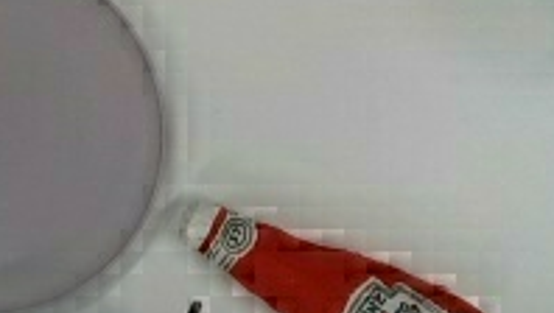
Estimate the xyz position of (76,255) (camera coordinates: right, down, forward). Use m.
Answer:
(-0.140, 0.070, 0.595)

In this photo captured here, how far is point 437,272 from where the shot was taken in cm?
62.9

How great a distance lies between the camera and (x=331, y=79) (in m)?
0.632

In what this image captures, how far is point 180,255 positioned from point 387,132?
6.78 inches

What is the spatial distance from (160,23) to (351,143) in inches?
6.30

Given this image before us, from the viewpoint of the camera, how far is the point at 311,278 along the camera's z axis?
0.579 meters

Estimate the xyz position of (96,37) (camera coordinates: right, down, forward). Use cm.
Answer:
(-12.6, -8.4, 60.1)

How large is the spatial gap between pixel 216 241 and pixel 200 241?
0.46 inches

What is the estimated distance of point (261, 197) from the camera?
613 mm

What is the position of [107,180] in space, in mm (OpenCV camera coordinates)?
(-119, 17, 601)

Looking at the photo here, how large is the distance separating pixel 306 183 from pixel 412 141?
0.082 metres

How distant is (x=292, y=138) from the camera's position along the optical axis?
62.3 centimetres

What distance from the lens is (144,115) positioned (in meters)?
0.606

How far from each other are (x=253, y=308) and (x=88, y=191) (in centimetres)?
14.3

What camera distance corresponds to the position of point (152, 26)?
610 mm

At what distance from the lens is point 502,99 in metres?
0.650

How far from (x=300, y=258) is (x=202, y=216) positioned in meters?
0.074

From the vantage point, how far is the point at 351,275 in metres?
0.582
